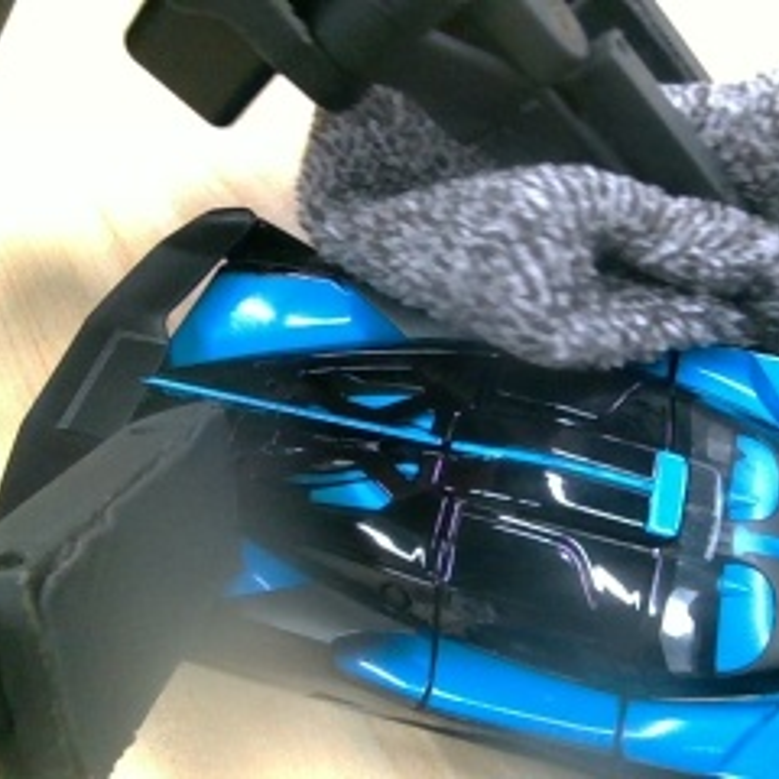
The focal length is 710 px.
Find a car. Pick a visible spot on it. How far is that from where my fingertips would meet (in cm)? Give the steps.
Where the fingertips would meet: pixel (551, 430), depth: about 11.2 cm
Car: pixel (559, 550), depth: about 8.1 cm
Forward = object depth - fingertip depth = 8.1 - 11.2 = -3.1 cm
Right of the fingertips: about -0.2 cm
Down from the fingertips: about 1.2 cm
Distance = sqrt(forward^2 + right^2 + down^2) = sqrt((-3.1)^2 + (-0.2)^2 + 1.2^2) = 3.3 cm
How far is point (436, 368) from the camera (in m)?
0.092
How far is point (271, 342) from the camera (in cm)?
9.6
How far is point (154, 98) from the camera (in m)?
0.186
